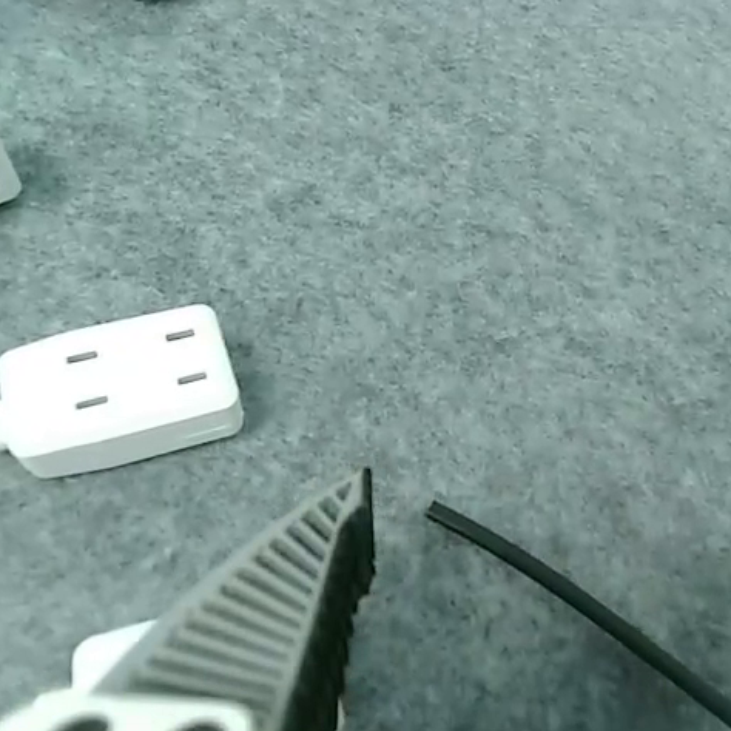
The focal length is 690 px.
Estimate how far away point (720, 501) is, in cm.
21.4
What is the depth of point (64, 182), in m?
0.204
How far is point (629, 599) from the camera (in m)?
0.191
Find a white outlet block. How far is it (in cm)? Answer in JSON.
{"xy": [116, 390], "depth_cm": 15.9}
